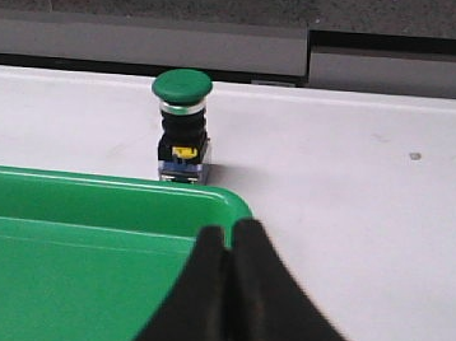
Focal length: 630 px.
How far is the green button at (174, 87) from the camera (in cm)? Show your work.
Real size ≈ 3.8 cm
Endpoints: (152, 87), (212, 87)
Size in pixels = 212 − 152 = 60 px
Distance from the camera = focal length × real size ÷ size in pixels = 630 × 3.8 ÷ 60 = 39.9 cm
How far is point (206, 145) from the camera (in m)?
0.42
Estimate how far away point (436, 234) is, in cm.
38.5
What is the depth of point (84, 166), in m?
0.45
